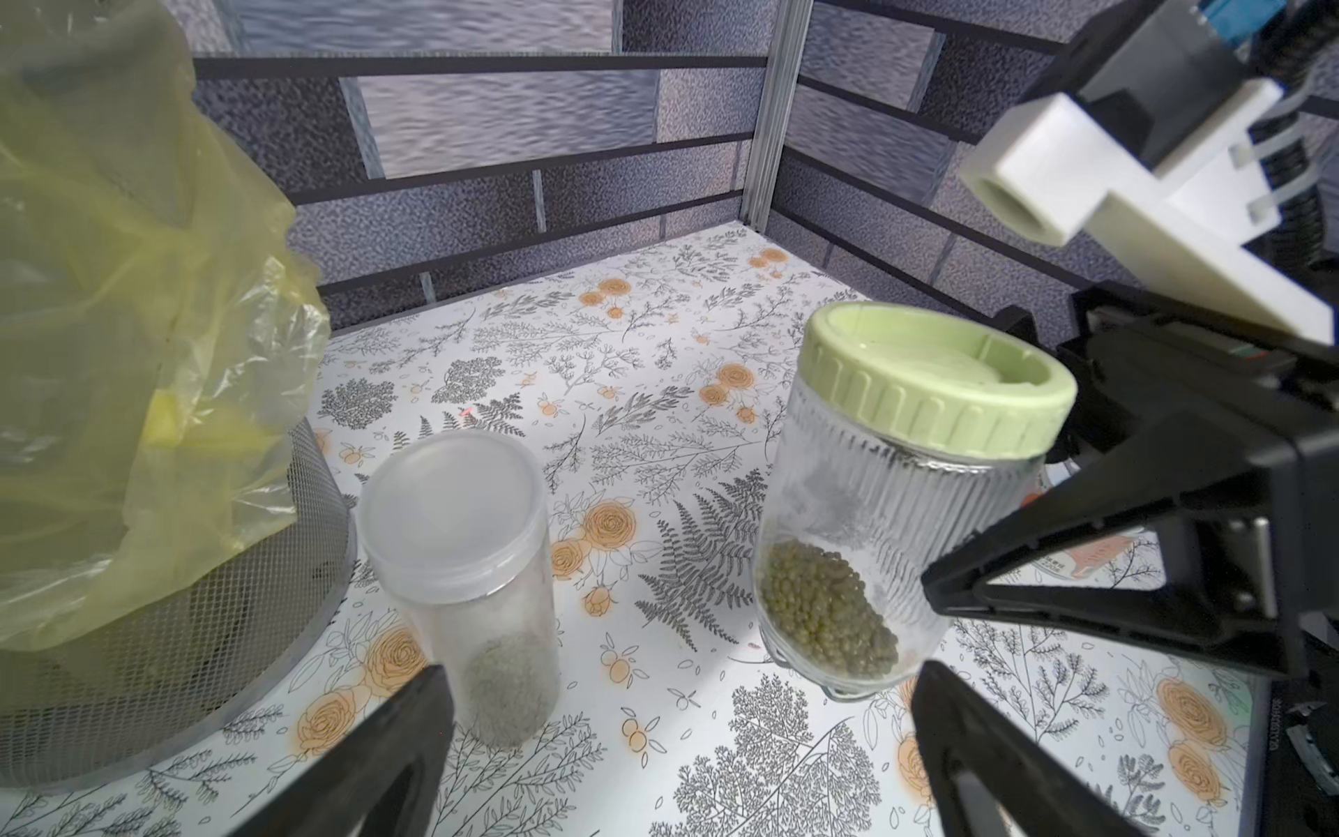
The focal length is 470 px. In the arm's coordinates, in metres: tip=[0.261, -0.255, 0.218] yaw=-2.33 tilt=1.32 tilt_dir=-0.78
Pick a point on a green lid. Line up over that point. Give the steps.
Green lid: pixel (946, 385)
Spot straight below the gripper: below the image
Gap right in the image ~ 0.067 m
Gap up in the image ~ 0.058 m
Image right, in the arm's axes = (cos(yaw), sin(yaw)) = (cos(-2.33), sin(-2.33)) = (-0.688, -0.725)
Image up, in the arm's axes = (-sin(yaw), cos(yaw)) = (0.725, -0.688)
Move = gap right * image right + gap up * image up = 0.067 * (-0.688, -0.725) + 0.058 * (0.725, -0.688) = (-0.004, -0.088) m
New position = tip + move = (0.261, -0.255) + (-0.004, -0.088) = (0.257, -0.343) m
Distance to move = sqrt((-0.004)**2 + (-0.088)**2) = 0.088 m
Lined up before moving (within 0.02 m)? 0.088 >= 0.02, so no
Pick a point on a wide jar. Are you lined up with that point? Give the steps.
Wide jar: pixel (453, 513)
Spot straight below the gripper: below the image
Gap right in the image ~ -0.066 m
Gap up in the image ~ 0.052 m
Image right, in the arm's axes = (cos(yaw), sin(yaw)) = (cos(-2.33), sin(-2.33)) = (-0.688, -0.725)
Image up, in the arm's axes = (-sin(yaw), cos(yaw)) = (0.725, -0.688)
Move = gap right * image right + gap up * image up = -0.066 * (-0.688, -0.725) + 0.052 * (0.725, -0.688) = (0.083, 0.012) m
New position = tip + move = (0.261, -0.255) + (0.083, 0.012) = (0.344, -0.243) m
Distance to move = sqrt(0.083**2 + 0.012**2) = 0.084 m
Lined up (within 0.02 m)? 0.084 >= 0.02, so no
